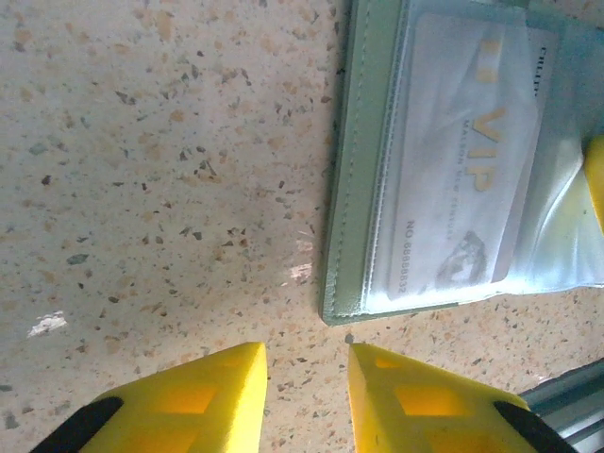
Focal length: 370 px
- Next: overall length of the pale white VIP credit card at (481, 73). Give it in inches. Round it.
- 3 inches, roughly.
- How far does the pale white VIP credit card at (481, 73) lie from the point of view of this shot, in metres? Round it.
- Somewhere near 0.11 metres.
